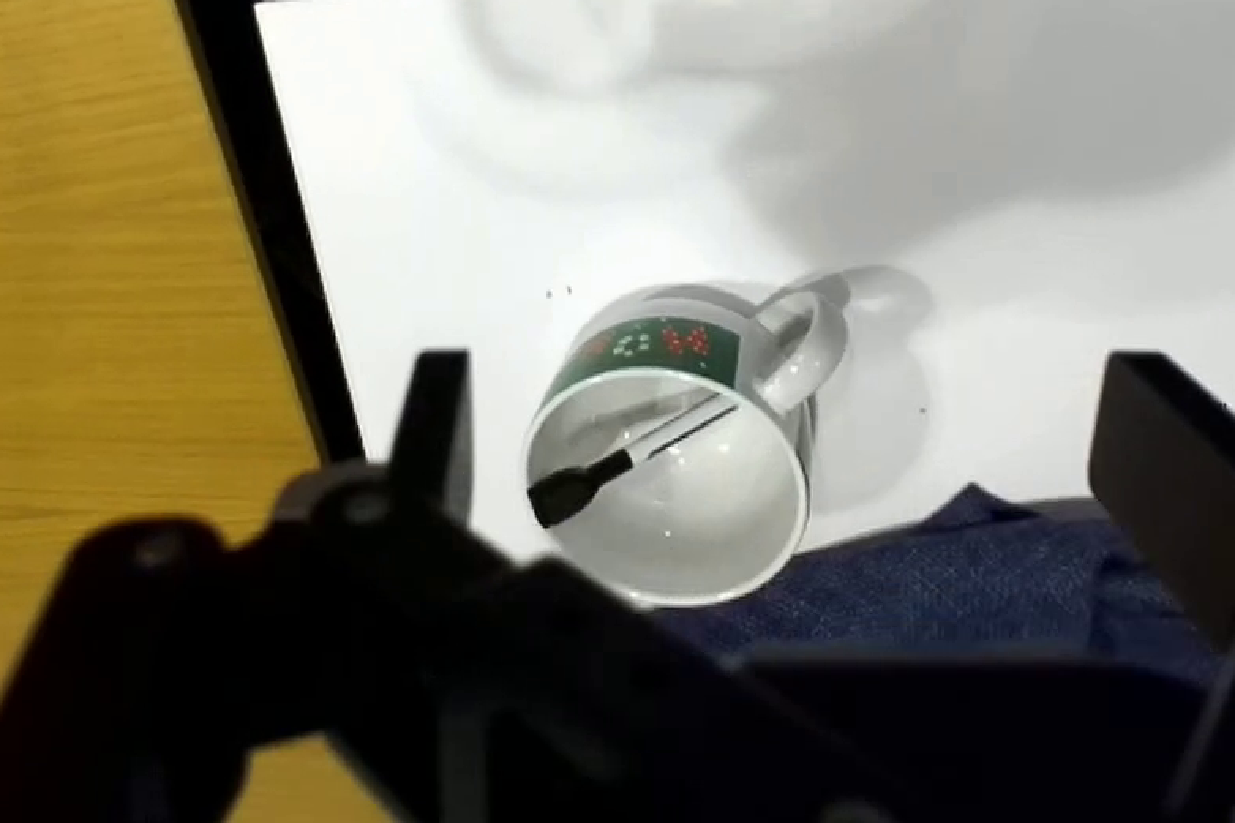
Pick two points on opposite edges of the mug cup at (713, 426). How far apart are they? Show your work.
Actual size: about 10.8 cm
Opposite edges: (549, 386), (813, 451)
Size in pixels = sqrt((813 - 549)^2 + (451 - 386)^2) = 272 px
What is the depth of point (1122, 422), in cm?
15.2
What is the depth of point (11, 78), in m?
0.555
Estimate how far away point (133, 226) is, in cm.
57.7
